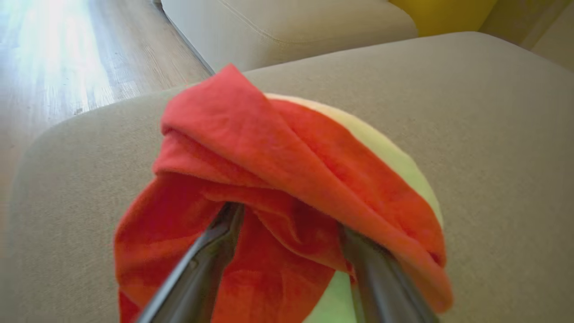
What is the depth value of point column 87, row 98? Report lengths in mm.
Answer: about 798 millimeters
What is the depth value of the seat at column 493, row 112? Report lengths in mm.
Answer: about 321 millimeters
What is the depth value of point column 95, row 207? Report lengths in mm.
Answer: about 185 millimeters
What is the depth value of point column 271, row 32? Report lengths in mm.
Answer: about 484 millimeters
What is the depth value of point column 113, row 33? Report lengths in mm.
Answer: about 1134 millimeters
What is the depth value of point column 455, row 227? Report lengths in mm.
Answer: about 194 millimeters
